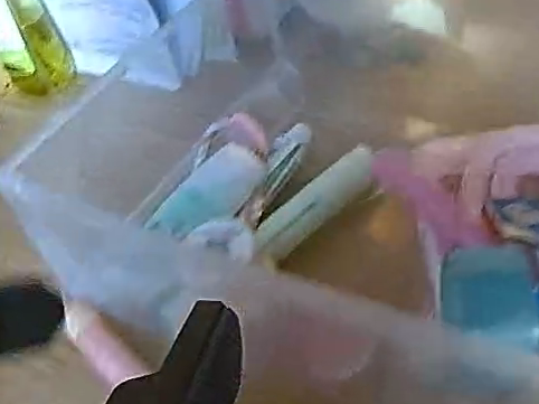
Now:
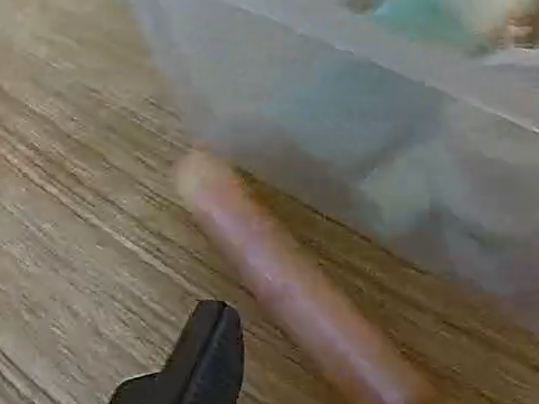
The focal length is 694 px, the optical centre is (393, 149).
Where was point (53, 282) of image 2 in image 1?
out of view
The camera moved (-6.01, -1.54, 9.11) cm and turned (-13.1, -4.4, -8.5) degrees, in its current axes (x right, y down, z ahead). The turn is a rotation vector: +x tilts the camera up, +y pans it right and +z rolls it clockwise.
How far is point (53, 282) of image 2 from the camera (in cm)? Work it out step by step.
In image 1: out of view, so can't triangulate
Depth ~ 16.2 cm
